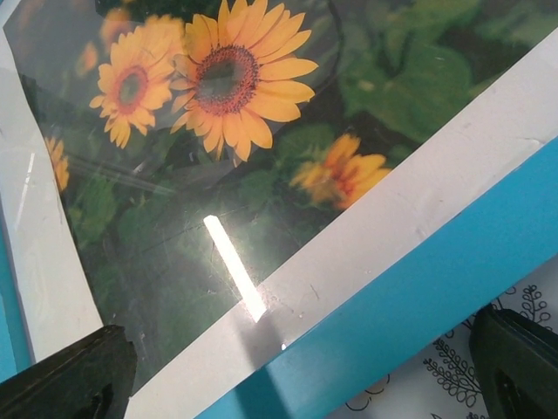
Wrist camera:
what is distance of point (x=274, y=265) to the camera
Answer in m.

0.127

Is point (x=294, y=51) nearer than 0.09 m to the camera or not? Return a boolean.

false

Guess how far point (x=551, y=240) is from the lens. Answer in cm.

8.6

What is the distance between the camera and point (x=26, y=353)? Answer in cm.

18.4

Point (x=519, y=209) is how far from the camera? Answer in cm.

9.0

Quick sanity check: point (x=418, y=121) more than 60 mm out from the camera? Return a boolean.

true

